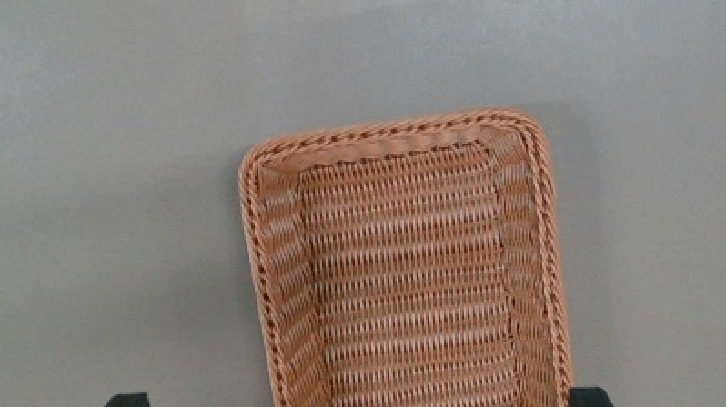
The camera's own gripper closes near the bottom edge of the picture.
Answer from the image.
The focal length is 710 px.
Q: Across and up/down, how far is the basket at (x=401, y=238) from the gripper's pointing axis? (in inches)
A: 0.3 in to the right and 2.8 in down
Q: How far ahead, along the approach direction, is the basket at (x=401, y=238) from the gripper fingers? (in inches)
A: about 17.2 in
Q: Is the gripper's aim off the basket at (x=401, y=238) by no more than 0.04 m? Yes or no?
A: no
